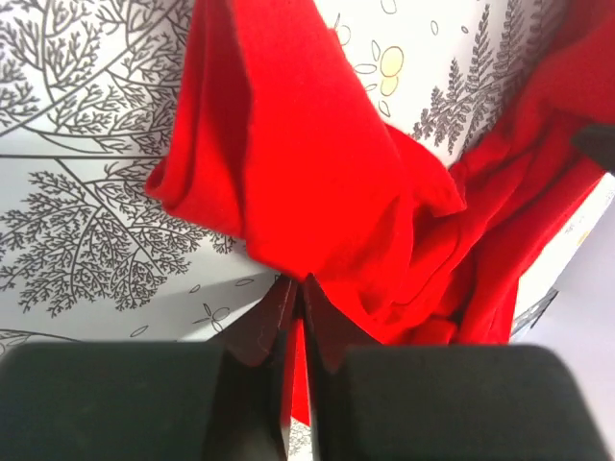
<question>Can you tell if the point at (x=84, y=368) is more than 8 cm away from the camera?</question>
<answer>no</answer>
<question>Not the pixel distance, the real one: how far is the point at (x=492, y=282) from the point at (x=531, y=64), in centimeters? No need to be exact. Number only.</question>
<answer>11</answer>
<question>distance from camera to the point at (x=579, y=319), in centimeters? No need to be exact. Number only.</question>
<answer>62</answer>
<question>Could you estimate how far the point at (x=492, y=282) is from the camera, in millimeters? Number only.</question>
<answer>200</answer>
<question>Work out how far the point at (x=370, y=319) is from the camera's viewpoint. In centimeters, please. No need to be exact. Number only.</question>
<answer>17</answer>
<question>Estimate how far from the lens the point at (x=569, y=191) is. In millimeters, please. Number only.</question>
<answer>171</answer>
